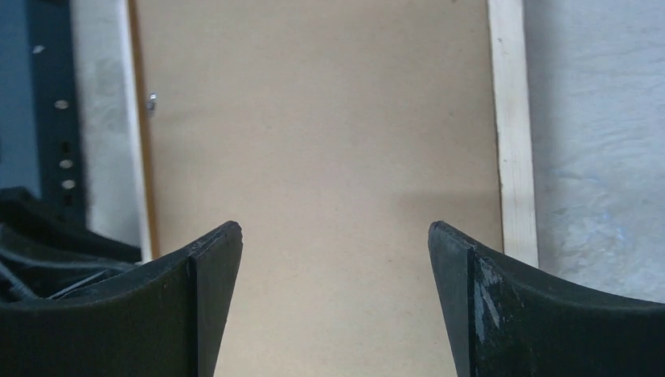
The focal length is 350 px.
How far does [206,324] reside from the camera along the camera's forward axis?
110mm

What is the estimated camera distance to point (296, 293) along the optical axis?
264 millimetres

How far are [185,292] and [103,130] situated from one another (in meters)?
0.384

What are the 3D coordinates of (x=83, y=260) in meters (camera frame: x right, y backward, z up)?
(-0.218, -0.305, -0.063)

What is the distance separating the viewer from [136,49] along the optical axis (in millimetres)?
352

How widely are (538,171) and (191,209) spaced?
0.279 metres

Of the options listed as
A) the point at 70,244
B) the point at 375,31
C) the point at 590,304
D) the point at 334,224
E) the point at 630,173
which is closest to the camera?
the point at 590,304

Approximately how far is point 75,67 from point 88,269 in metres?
0.261

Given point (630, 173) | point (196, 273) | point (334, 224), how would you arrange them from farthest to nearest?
1. point (334, 224)
2. point (630, 173)
3. point (196, 273)

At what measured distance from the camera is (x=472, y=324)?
0.102 meters

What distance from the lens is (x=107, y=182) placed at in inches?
15.76

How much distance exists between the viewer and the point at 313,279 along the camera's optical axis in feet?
0.840

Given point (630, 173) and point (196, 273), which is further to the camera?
point (630, 173)

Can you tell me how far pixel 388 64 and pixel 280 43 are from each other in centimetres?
9.0

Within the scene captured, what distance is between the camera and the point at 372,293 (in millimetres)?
233

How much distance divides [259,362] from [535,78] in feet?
0.926

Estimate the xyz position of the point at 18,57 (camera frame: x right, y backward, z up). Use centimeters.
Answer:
(-35.1, -39.5, 14.6)

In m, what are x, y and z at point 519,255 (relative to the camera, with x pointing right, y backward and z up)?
(0.101, -0.185, -0.036)

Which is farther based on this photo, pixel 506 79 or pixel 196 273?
pixel 506 79

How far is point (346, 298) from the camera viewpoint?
0.243 m

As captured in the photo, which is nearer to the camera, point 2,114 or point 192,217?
point 192,217

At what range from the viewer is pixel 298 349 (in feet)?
0.874

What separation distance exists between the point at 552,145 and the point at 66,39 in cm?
50.7
